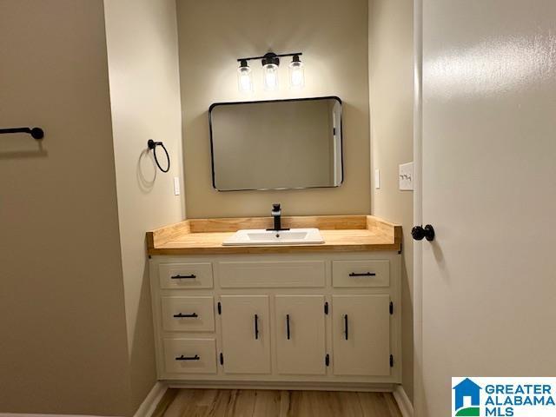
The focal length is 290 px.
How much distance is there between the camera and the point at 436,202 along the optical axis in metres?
1.00

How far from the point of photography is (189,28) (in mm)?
2047

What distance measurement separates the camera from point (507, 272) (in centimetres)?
66

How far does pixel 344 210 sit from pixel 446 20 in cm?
133

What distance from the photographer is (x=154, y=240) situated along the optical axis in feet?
5.19

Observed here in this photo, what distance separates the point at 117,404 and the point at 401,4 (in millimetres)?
2300

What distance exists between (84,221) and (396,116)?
1.57 meters

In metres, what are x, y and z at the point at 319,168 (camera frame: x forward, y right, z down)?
(2.07, 0.29, -0.29)

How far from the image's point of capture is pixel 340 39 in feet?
6.52

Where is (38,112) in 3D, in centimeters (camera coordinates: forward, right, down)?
(132, -109, -44)

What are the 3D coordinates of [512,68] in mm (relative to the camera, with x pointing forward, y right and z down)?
(617, 500, -298)

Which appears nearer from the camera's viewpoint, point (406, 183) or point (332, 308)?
point (406, 183)

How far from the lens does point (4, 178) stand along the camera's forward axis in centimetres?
135

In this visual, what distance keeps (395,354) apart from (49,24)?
89.9 inches

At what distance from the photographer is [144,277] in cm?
155

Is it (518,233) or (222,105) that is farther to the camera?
(222,105)

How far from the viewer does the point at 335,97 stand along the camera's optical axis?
6.57 feet

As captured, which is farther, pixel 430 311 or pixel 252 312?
pixel 252 312

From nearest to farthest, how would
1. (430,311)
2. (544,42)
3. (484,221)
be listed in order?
(544,42)
(484,221)
(430,311)

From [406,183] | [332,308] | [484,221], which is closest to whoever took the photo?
[484,221]

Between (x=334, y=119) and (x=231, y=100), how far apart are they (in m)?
0.75

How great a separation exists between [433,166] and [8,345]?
2.07 m

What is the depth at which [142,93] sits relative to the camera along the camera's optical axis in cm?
155
